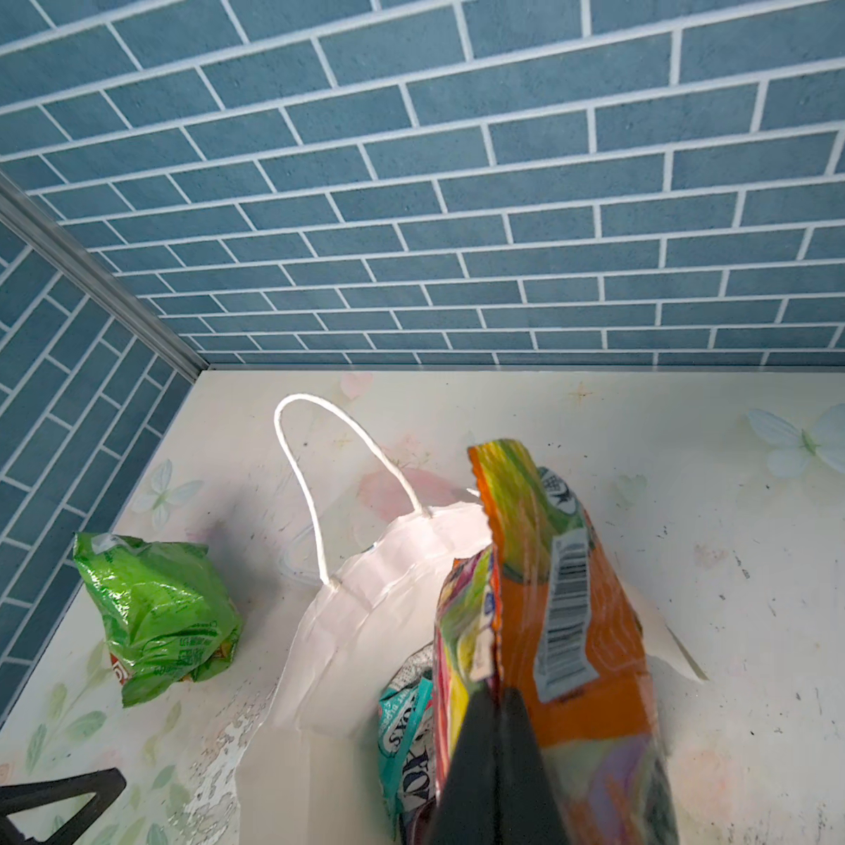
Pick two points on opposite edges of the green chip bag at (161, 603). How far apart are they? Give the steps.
Real size ≈ 14.9 cm
Edges: (140, 539), (187, 678)
Size in pixels = √((187 - 140)² + (678 - 539)²) = 147 px
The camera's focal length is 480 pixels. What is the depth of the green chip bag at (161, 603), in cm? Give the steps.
Distance = focal length · real size / size in pixels = 480 · 14.9 / 147 = 48.7 cm
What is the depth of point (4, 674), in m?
0.631
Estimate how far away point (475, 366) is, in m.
0.697
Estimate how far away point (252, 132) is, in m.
0.476
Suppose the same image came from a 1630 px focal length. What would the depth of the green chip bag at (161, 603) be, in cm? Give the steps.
Distance = focal length · real size / size in pixels = 1630 · 14.9 / 147 = 165.2 cm
